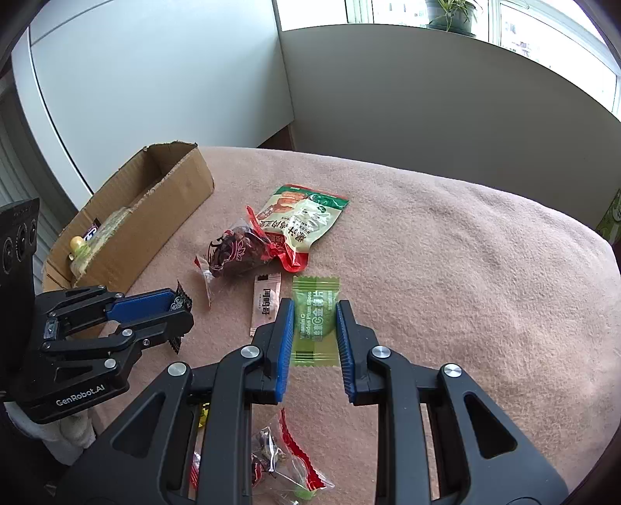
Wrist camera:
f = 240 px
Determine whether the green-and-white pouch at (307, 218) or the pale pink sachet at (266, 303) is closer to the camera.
pale pink sachet
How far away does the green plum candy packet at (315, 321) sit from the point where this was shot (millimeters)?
116
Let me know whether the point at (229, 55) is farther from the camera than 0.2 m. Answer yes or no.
yes
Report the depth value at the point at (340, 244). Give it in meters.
0.198
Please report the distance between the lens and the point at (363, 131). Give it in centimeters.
64.2
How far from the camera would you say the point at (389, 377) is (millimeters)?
65
